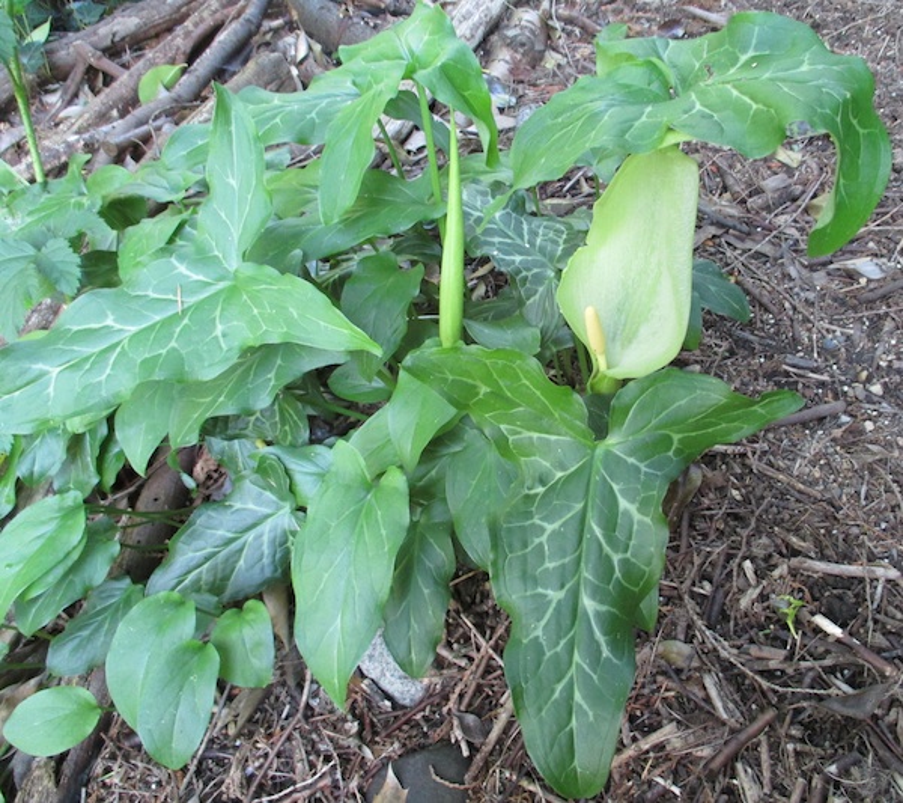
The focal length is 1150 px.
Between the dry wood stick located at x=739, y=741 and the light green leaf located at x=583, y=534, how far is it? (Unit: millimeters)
approximately 204 mm
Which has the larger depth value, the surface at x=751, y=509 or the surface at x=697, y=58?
the surface at x=751, y=509
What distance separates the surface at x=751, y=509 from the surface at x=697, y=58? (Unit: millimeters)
approximately 345 mm
